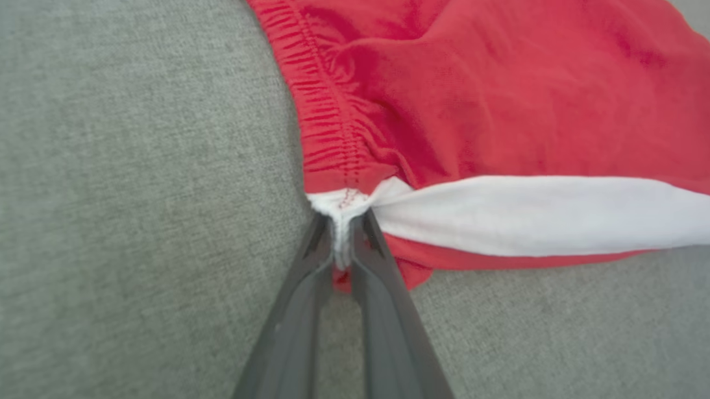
Comparing how far the spot at column 84, row 127 and the garment at pixel column 508, row 71 are from the camera, the farther is the garment at pixel column 508, row 71.
From where the picture was taken, the spot at column 659, row 266 is about 5.4 in away.
The distance from the camera to the spot at column 605, row 181 comes out to 4.5 in.
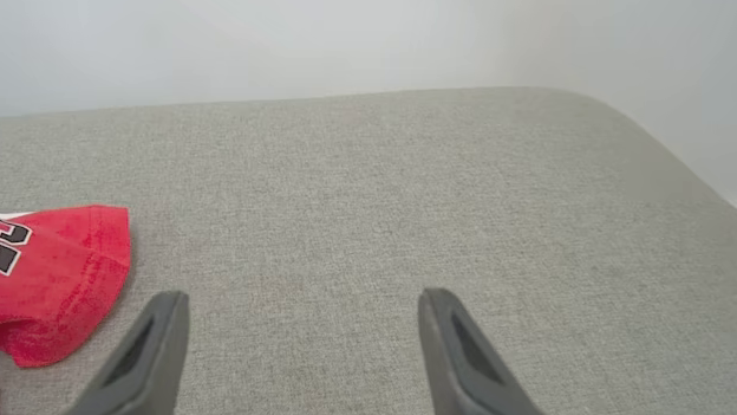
Comparing how far the spot at column 651, row 167 and the spot at column 412, row 220 are from the camera, the farther is the spot at column 651, row 167.
From where the picture was taken, the spot at column 376, row 2 is about 22.7 in away.
The distance from the camera to the spot at column 399, row 274 comes out to 11.0 in.
